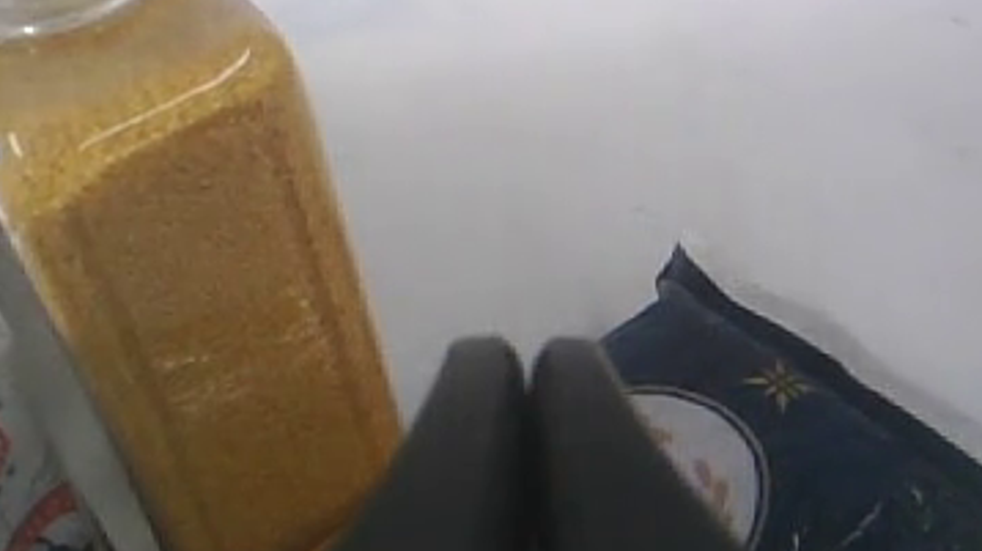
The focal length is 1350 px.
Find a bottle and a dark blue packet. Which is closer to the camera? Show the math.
Bottle: at (127, 102), depth ≈ 22.0 cm
Dark blue packet: at (846, 497), depth ≈ 25.7 cm
Compare the depths: 22.0 < 25.7
Closer: bottle
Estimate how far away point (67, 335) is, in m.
0.231
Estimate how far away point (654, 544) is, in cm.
8.1
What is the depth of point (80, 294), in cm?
22.4
